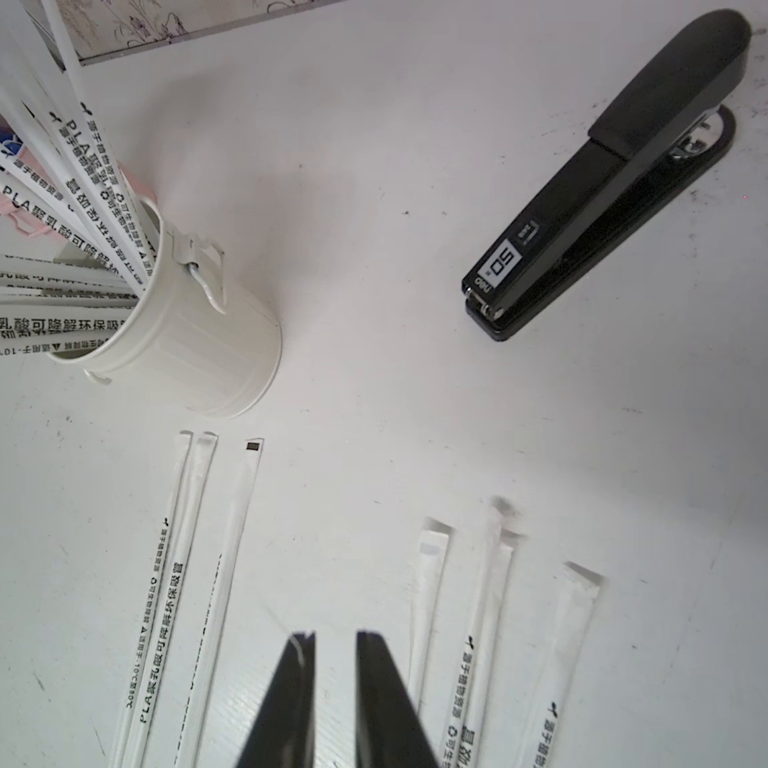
- Given the gripper's current pointing direction, how far ahead of the fingertips is the black stapler at x=663, y=132?
- 16.1 centimeters.
- what correction lines the end effector up with the black stapler at x=663, y=132? horizontal and vertical
- 14.4 centimeters right and 9.7 centimeters up.
